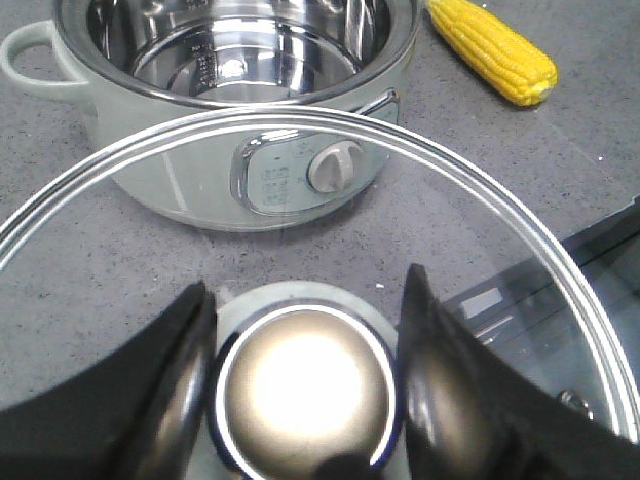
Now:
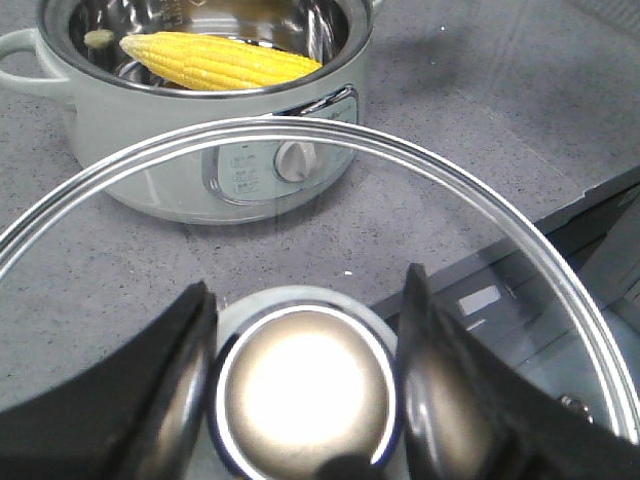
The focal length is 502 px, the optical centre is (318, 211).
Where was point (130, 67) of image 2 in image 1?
[150, 56]
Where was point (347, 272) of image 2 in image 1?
[379, 285]
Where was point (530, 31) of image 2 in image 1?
[579, 10]
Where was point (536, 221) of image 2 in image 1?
[582, 230]
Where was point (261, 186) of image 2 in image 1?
[291, 198]
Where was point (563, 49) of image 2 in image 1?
[614, 32]
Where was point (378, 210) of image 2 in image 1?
[412, 215]
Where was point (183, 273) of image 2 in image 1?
[208, 283]
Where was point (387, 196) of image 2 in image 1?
[422, 200]
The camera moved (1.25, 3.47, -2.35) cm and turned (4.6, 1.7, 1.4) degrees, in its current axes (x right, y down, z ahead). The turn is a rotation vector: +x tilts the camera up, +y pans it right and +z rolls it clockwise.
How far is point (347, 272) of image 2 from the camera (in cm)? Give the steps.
Match in image 1: (379, 285)
Lens distortion: small
Without the rotation = (379, 285) rotated by (-4.6, -1.7, -1.4) degrees = (367, 325)
Shift in y = 325 - 272 = 53 px
Pixels from centre = 325 - 211 = 114 px
Depth = (focal length · move down - pixels from centre · move ahead) / shift = (502 · 3.47 - 114 · (-2.35)) / 53 = (1741.94 - (-267.9)) / 53 = 2009.84 / 53 = 37.9 cm
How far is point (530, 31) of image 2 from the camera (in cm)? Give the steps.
Match in image 1: (579, 10)
Lens distortion: small
Without the rotation = (579, 10) rotated by (-4.6, -1.7, -1.4) degrees = (549, 52)
Shift in y = 52 - 31 = 21 px
Pixels from centre = 52 - 211 = -159 px
Depth = (focal length · move down - pixels from centre · move ahead) / shift = (502 · 3.47 - (-159) · (-2.35)) / 21 = (1741.94 - 373.65) / 21 = 1368.29 / 21 = 65.2 cm
